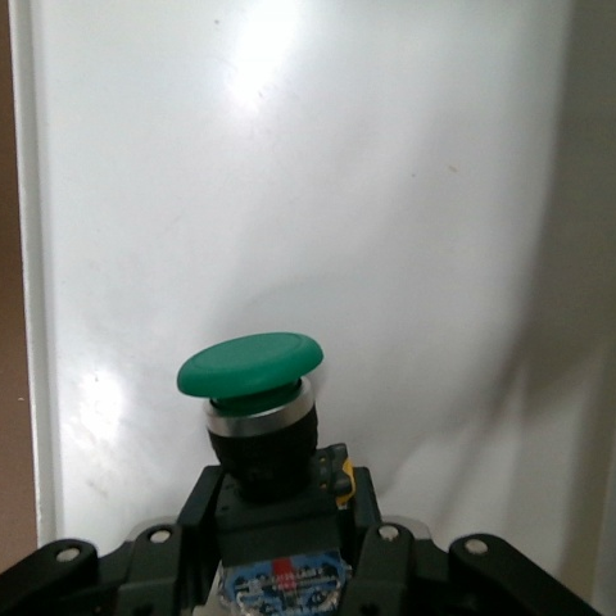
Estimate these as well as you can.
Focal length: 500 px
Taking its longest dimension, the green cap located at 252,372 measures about 3.8 cm.
